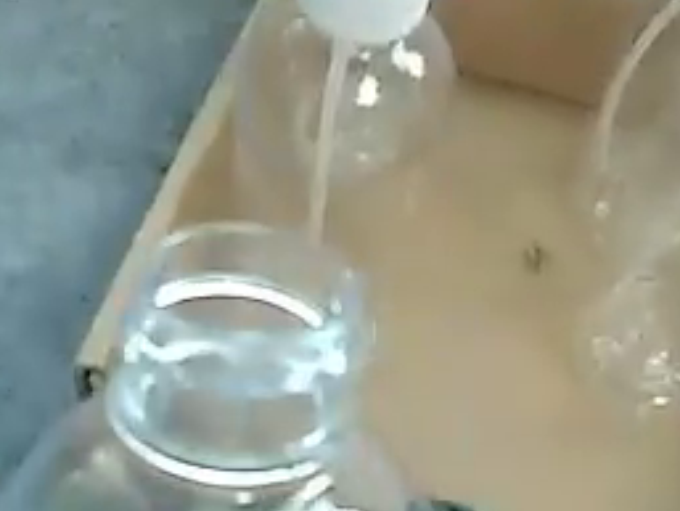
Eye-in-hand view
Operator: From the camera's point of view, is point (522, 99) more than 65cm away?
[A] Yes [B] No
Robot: B
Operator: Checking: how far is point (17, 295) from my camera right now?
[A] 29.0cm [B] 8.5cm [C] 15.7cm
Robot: A
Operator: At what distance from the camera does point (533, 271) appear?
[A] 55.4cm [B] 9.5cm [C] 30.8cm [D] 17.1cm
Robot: C
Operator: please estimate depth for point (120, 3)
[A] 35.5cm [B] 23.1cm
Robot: A
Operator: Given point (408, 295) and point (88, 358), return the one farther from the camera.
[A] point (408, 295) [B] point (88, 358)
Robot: A
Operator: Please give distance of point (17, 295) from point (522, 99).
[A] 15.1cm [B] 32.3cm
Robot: A
